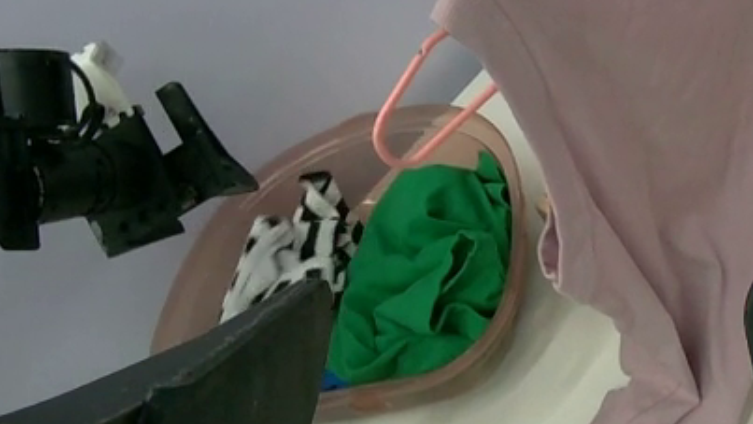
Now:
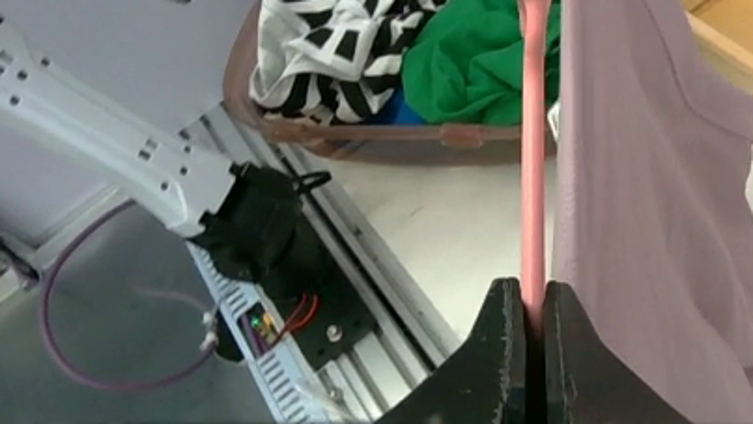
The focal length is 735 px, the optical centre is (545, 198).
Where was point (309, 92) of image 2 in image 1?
hidden
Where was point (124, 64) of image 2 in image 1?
[53, 369]
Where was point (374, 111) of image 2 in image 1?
hidden
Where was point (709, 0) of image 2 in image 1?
hidden
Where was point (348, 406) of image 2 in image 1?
out of view
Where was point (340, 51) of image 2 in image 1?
hidden
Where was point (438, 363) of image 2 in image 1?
out of view
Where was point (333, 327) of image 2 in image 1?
out of view
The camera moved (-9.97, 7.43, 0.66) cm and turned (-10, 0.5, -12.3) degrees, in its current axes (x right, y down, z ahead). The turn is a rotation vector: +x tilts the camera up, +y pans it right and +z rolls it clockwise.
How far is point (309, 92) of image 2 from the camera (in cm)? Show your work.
In image 1: hidden, so can't triangulate
Estimated depth ≈ 71.4 cm
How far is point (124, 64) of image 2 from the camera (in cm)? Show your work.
In image 1: (53, 369)
Lens distortion: too large to triangulate
Estimated depth ≈ 79.0 cm
